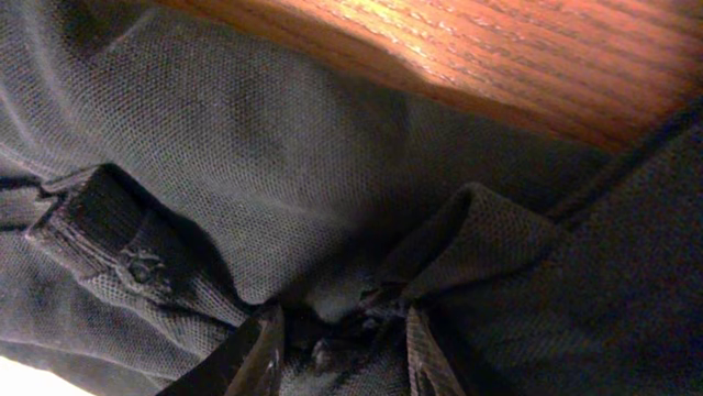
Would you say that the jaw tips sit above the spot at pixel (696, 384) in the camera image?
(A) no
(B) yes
B
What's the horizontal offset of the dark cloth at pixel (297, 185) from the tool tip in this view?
0.012 metres to the left.
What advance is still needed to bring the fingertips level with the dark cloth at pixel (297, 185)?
0.006 metres.
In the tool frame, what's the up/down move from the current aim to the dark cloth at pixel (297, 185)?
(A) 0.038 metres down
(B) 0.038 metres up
B
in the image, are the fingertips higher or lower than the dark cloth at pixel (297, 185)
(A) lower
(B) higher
A
